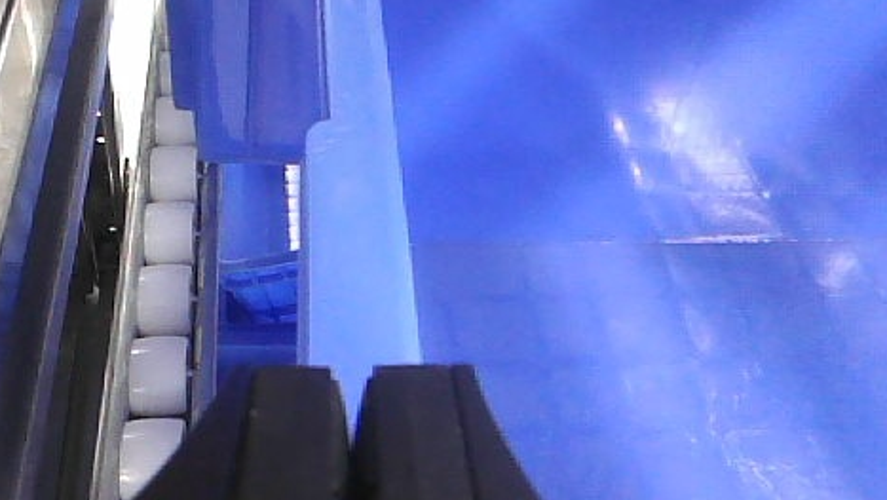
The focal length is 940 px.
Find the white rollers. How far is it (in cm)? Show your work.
Pixel: (158, 314)
Edge pixels: (138, 276), (193, 281)
Size in pixels = √((193 - 138)² + (281 - 276)²) = 55 px
Physical size ≈ 2.5 cm
Distance = focal length × physical size / size in pixels = 940 × 2.5 / 55 = 42.7 cm
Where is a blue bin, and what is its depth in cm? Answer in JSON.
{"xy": [661, 219], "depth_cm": 42.1}
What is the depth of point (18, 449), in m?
0.370
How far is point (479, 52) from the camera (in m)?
0.345
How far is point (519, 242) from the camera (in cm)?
42.1
